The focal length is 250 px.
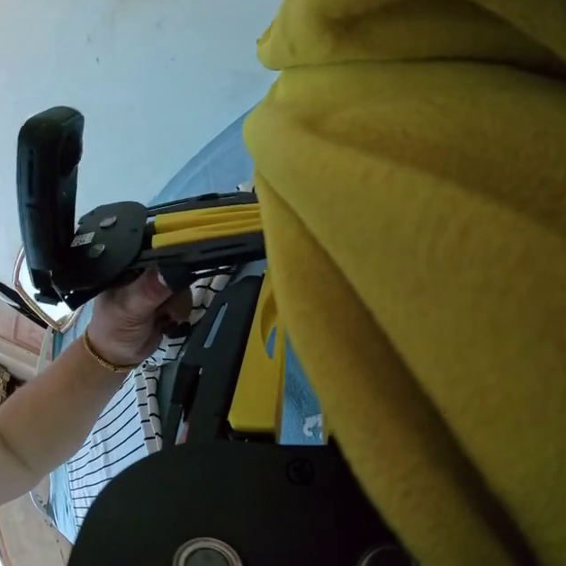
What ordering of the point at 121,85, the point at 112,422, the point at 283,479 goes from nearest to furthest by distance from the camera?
the point at 283,479 → the point at 112,422 → the point at 121,85

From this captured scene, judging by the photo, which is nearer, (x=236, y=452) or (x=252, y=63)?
(x=236, y=452)

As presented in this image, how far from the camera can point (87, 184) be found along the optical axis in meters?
0.799

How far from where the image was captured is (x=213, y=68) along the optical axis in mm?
636

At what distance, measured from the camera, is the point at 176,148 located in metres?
0.807

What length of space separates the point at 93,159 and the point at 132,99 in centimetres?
27.9

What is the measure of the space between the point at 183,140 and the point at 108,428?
904 mm

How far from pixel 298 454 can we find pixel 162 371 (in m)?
0.395

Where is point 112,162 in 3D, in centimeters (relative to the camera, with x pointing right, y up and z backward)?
(-66.0, 45.0, -77.4)

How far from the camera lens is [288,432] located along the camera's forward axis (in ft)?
0.688

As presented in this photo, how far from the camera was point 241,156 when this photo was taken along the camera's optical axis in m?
0.570

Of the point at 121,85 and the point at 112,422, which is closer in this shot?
the point at 112,422

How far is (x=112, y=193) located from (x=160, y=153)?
0.882 ft

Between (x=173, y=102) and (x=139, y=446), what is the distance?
0.959 metres

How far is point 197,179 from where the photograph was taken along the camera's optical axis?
67.3 centimetres

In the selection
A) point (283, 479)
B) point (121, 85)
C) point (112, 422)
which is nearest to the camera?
point (283, 479)

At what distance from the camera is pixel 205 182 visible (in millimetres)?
622

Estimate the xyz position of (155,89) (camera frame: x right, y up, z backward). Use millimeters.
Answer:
(-443, 640, -638)

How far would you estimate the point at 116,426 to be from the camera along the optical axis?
0.400 metres

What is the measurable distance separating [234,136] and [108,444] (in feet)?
2.800

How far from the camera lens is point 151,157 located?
80.7 centimetres

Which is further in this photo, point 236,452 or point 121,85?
point 121,85

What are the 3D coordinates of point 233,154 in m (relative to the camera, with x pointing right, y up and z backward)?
(-0.134, 0.335, -0.605)
